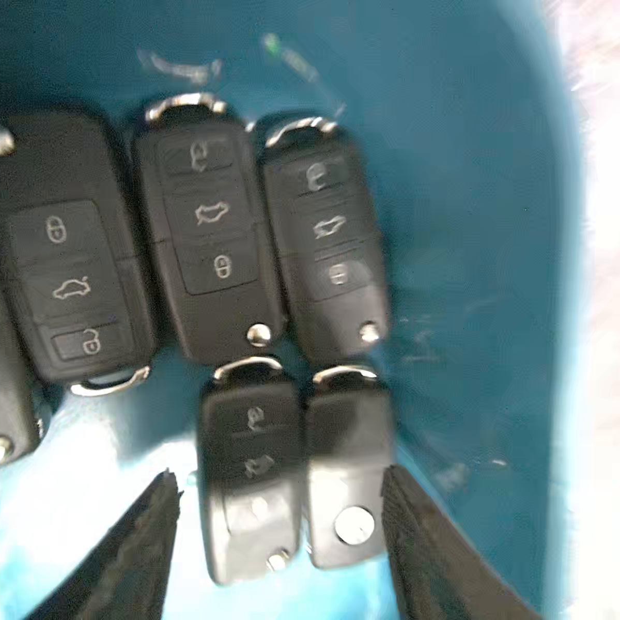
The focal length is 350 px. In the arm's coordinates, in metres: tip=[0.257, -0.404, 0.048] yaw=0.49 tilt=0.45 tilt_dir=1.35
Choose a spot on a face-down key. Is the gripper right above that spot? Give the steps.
Face-down key: at (349, 466)
Spot straight below the gripper: (274, 478)
Gap right in the image ~ 0.023 m
Gap up in the image ~ 0.000 m
Image right, in the arm's axes = (cos(yaw), sin(yaw)) = (cos(0.49), sin(0.49)) = (0.882, 0.471)
Image up, in the arm's axes = (-sin(yaw), cos(yaw)) = (-0.471, 0.882)
Move = gap right * image right + gap up * image up = 0.023 * (0.882, 0.471) + 0.000 * (-0.471, 0.882) = (0.020, 0.011) m
New position = tip + move = (0.257, -0.404) + (0.020, 0.011) = (0.277, -0.393) m
Length of the move = sqrt(0.020**2 + 0.011**2) = 0.023 m
Lined up (within 0.02 m)? 0.023 >= 0.02, so no
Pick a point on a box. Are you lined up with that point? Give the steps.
Box: at (483, 216)
Spot straight below the gripper: (274, 478)
Gap right in the image ~ 0.042 m
Gap up in the image ~ 0.068 m
Image right, in the arm's axes = (cos(yaw), sin(yaw)) = (cos(0.49), sin(0.49)) = (0.882, 0.471)
Image up, in the arm's axes = (-sin(yaw), cos(yaw)) = (-0.471, 0.882)
Move = gap right * image right + gap up * image up = 0.042 * (0.882, 0.471) + 0.068 * (-0.471, 0.882) = (0.005, 0.080) m
New position = tip + move = (0.257, -0.404) + (0.005, 0.080) = (0.262, -0.324) m
Length of the move = sqrt(0.005**2 + 0.080**2) = 0.080 m
Lined up (within 0.02 m)? 0.080 >= 0.02, so no
